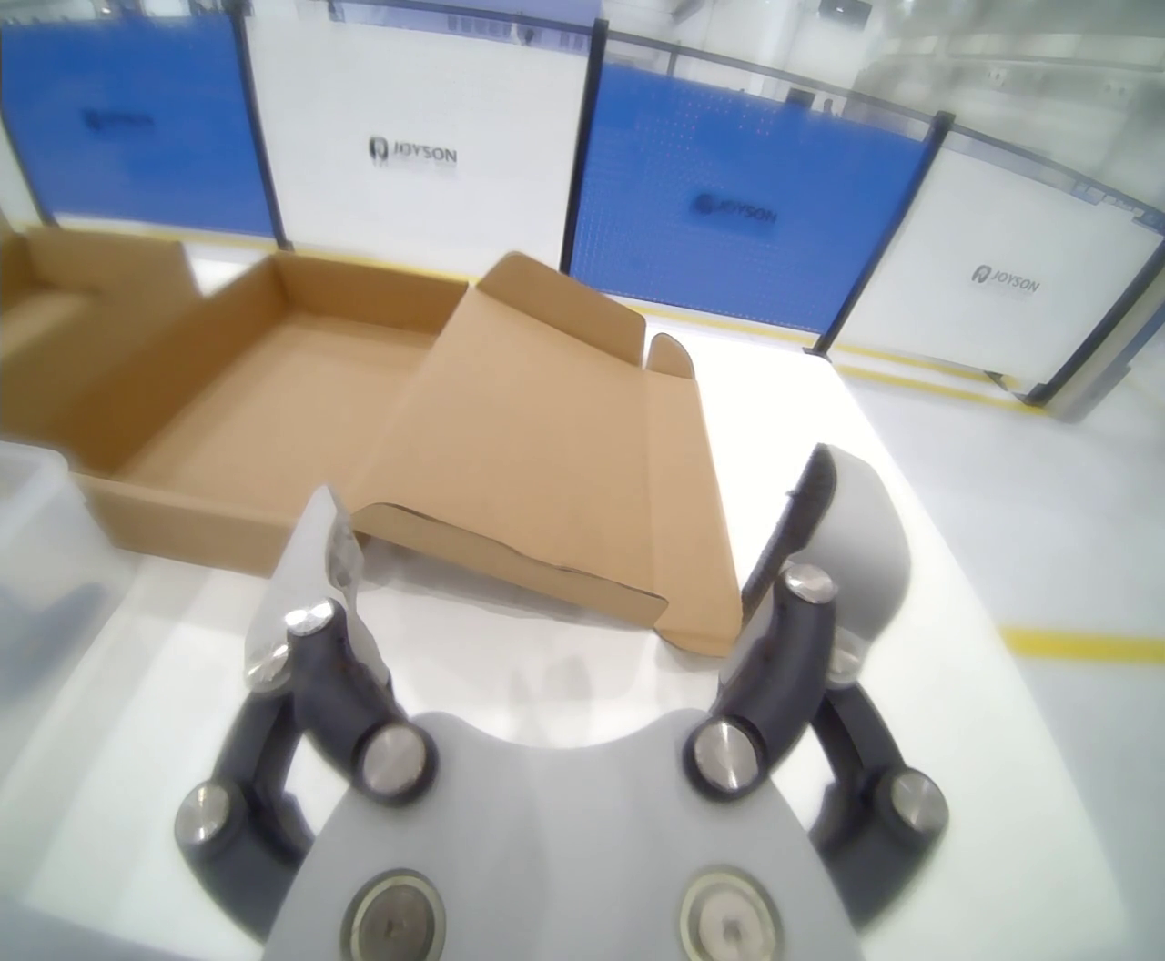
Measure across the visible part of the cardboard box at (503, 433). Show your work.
True size ≈ 48.4 cm
Edges: (120, 366), (712, 471)
Apparent size = √((712 - 120)² + (471 - 366)²) = 601 px
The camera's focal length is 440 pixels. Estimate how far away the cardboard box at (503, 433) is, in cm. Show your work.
Distance from the camera = focal length · true size / apparent size = 440 · 48.4 / 601 = 35.4 cm
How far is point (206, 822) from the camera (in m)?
0.058
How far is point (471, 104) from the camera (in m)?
1.785
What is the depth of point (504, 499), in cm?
29.8
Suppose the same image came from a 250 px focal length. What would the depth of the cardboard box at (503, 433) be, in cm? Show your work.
Distance from the camera = focal length · true size / apparent size = 250 · 48.4 / 601 = 20.1 cm
